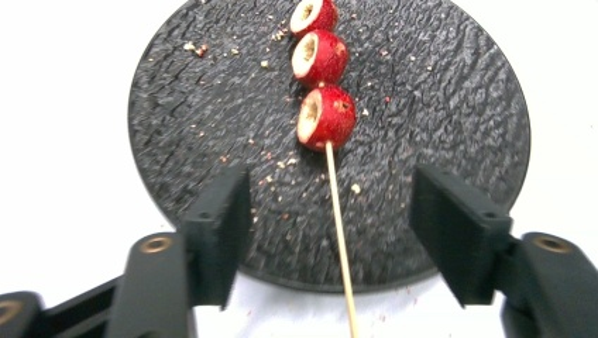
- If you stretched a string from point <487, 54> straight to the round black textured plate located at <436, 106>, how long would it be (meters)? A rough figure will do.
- 0.05 m
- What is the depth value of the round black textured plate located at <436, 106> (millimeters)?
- 173 mm
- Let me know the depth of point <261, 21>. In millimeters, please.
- 193 mm
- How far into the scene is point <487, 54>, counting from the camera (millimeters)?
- 178 mm
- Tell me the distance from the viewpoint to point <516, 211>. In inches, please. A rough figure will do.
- 6 in
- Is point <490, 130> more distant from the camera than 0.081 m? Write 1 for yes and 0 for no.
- 1
